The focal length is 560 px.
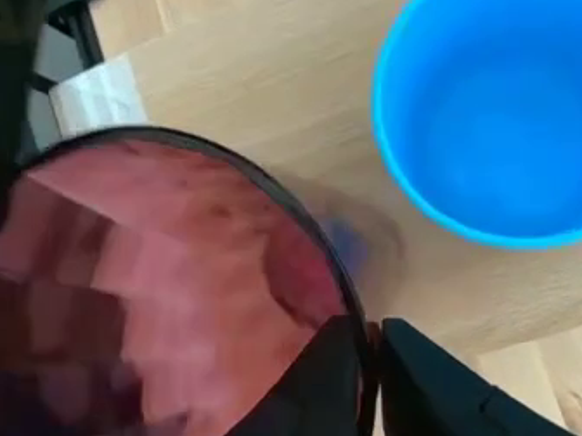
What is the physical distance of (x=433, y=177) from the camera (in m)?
0.226

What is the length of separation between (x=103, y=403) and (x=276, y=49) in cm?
18.2

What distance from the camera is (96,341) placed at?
13.5 centimetres

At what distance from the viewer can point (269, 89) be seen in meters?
0.263

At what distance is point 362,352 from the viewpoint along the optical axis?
98mm

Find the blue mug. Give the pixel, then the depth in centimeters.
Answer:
(534, 92), 21.7 centimeters

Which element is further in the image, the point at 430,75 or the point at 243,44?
the point at 243,44

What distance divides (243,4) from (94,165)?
0.179 metres

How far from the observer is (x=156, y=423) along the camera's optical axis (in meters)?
0.134

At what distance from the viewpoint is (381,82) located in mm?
159

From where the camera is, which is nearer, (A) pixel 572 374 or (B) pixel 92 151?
(B) pixel 92 151

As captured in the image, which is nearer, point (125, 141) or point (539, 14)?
point (125, 141)

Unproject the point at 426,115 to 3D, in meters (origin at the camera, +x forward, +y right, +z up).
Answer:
(0.219, 0.053, 0.040)

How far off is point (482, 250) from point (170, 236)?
15.3cm

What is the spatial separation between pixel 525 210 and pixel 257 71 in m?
0.135

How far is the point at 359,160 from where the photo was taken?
0.254m

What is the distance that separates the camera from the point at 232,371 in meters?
0.136

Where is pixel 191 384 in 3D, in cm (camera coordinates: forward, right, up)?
(13.6, -2.4, -4.1)
